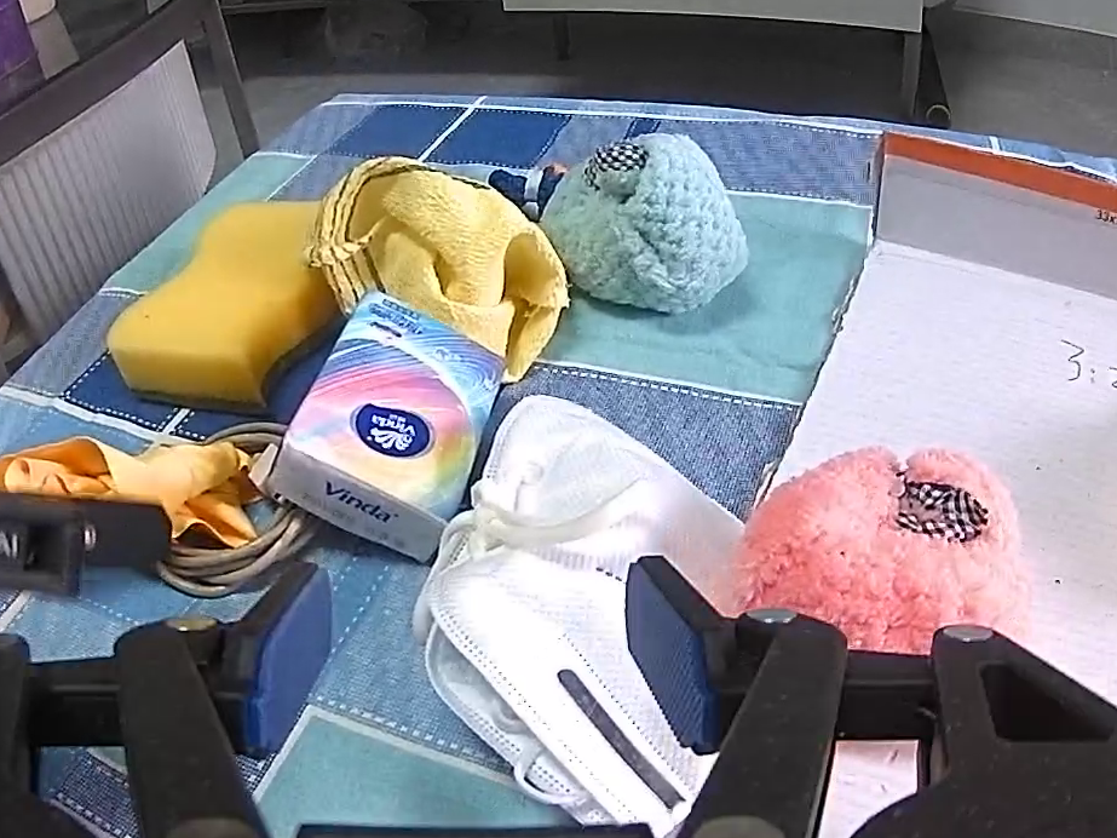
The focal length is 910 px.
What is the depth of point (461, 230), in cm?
28.9
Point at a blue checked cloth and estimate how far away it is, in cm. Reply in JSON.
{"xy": [713, 385], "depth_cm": 28.7}
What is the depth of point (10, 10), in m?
0.530
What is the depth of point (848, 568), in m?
0.168
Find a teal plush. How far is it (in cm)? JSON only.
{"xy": [639, 228], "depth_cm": 29.5}
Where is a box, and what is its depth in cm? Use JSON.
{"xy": [378, 452], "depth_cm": 23.9}
